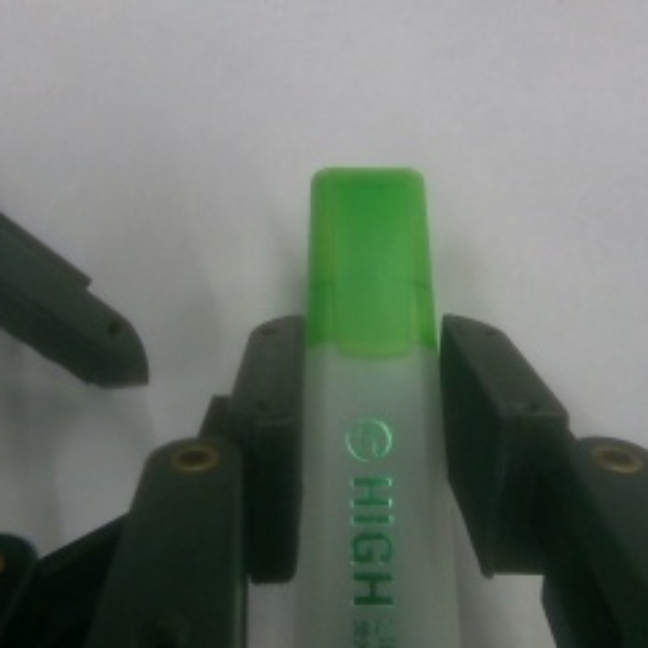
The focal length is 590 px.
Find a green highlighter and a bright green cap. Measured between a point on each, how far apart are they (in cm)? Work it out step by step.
Green highlighter: pixel (373, 560), depth ≈ 7.4 cm
Bright green cap: pixel (371, 276), depth ≈ 9.1 cm
Difference across the image ≈ 3.7 cm
Depth difference = 9.1 - 7.4 = 1.7 cm
Straight-line distance = sqrt(difference across the image^2 + depth difference^2) = sqrt(3.7^2 + 1.7^2) = 4.1 cm
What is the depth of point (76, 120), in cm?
18.0
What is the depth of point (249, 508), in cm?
7.3
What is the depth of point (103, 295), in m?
0.148
